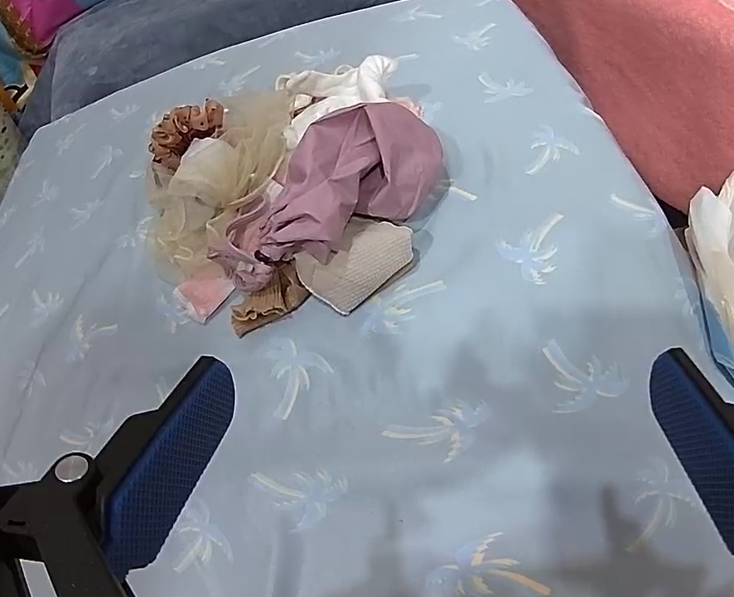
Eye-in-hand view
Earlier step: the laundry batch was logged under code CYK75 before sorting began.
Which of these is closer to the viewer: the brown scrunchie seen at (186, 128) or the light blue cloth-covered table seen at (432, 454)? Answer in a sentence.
It's the light blue cloth-covered table.

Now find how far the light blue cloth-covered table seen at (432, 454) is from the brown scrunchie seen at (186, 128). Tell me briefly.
Roughly 28.4 cm.

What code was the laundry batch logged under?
CYK75

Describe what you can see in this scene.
A small pile of fabric items in mauve, cream, white, brown and pink lies on a light blue surface printed with palm trees. Two dark blue gripper jaws reach in from the left and right, and there is reddish-pink material at the upper right. Something white and crinkled is partly visible at the right edge.

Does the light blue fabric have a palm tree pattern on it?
Yes, palm trees are printed across the light blue fabric.

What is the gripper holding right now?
Nothing; its jaws are open and empty.

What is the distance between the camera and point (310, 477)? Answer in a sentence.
Point (310, 477) sits about 27.6 cm away.

